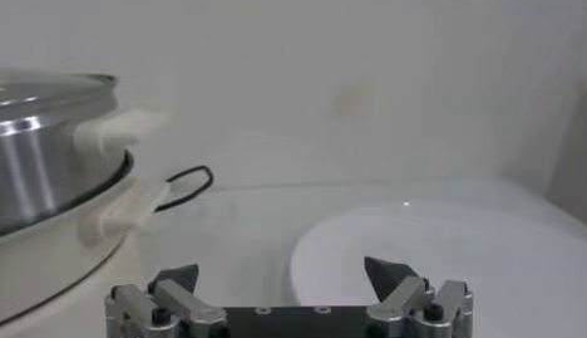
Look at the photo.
Is point (521, 175) out past 50 cm from the camera?
Options: No | Yes
=> Yes
Please estimate how far point (306, 37) lies from point (557, 24).
Options: 21.5 cm | 38.7 cm
=> 38.7 cm
Could you estimate how far point (492, 116) is from the camera?
Options: 103.1 cm | 70.0 cm
=> 70.0 cm
Let me check the distance from point (143, 130) to point (521, 175).
Options: 67.4 cm | 24.4 cm | 111.9 cm | 40.5 cm
=> 67.4 cm
What distance is point (306, 37) from the camera at?
Options: 124.5 cm | 62.6 cm
=> 62.6 cm
